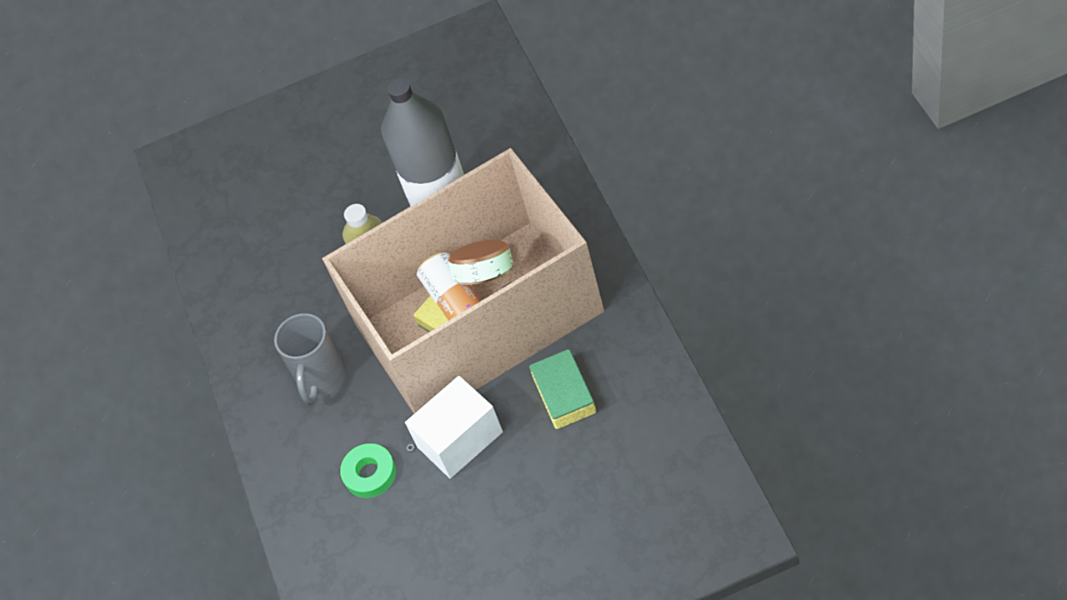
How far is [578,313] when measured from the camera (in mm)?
2259

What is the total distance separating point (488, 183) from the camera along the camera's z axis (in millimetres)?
2276

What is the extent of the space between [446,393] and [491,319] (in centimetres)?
11.7

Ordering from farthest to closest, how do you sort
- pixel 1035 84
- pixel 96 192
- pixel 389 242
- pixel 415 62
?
pixel 96 192 > pixel 1035 84 > pixel 415 62 > pixel 389 242

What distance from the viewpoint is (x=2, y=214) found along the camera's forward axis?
11.475 feet

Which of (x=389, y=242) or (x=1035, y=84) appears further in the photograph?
(x=1035, y=84)

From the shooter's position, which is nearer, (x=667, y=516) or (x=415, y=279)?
(x=667, y=516)

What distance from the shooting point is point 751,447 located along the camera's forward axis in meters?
2.887

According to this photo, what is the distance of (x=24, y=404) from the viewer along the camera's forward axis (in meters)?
3.216

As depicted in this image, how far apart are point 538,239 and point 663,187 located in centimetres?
90.3

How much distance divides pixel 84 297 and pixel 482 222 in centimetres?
131.6

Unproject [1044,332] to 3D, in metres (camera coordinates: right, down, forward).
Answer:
(0.910, 0.057, 2.910)

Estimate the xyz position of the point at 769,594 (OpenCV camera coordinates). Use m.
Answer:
(0.395, 0.492, 2.734)

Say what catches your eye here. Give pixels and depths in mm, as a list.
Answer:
- box (454, 427): 2145 mm
- can (480, 262): 2177 mm

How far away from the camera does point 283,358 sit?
222.4cm

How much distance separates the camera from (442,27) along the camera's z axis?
2.638 metres

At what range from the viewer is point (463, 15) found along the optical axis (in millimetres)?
2644

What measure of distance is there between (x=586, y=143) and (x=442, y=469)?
1.281 metres
